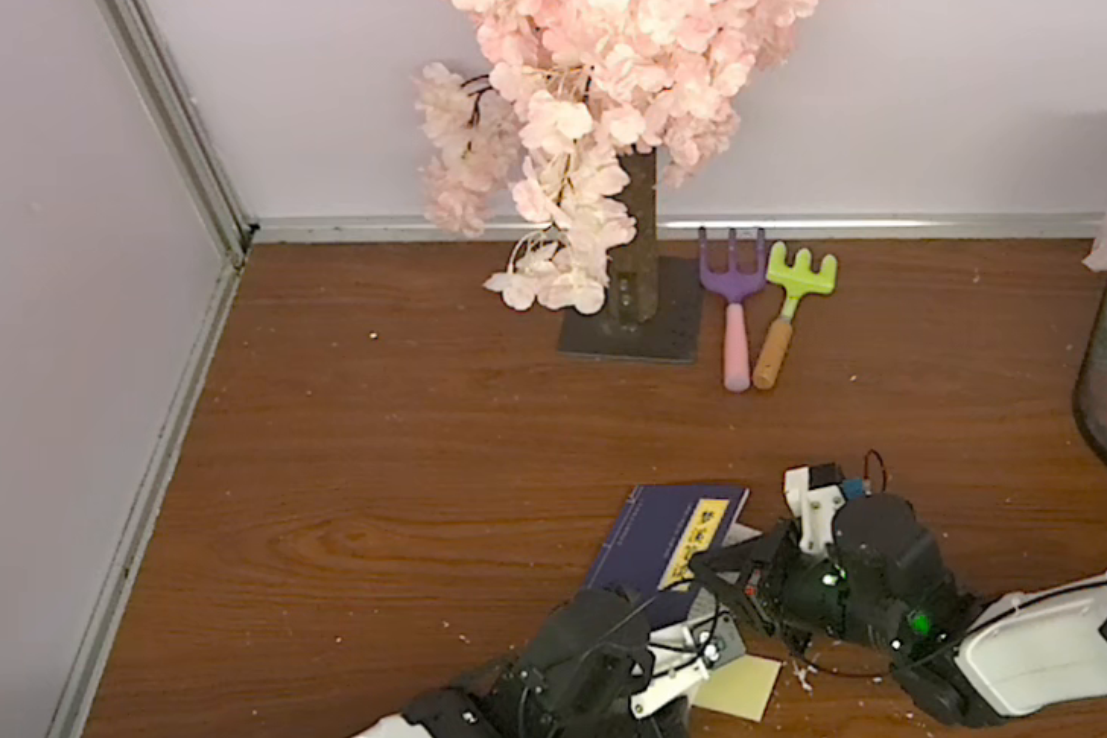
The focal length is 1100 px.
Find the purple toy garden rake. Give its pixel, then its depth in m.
(733, 283), 1.187 m
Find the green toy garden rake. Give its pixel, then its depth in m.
(794, 282), 1.187 m
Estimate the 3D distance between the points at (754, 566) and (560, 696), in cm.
21.1
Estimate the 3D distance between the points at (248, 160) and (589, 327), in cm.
43.0
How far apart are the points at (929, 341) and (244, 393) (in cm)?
69.6
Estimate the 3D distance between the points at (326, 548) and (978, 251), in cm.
74.4
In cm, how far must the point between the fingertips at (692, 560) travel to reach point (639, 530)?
9.0
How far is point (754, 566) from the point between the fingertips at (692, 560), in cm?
10.2
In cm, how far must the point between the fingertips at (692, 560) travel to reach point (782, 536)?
10.7
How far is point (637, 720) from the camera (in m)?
0.772
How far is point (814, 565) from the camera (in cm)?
82.7
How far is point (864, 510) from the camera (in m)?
0.762
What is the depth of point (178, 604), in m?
0.971
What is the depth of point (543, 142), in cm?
74.5
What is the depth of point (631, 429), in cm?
108.1
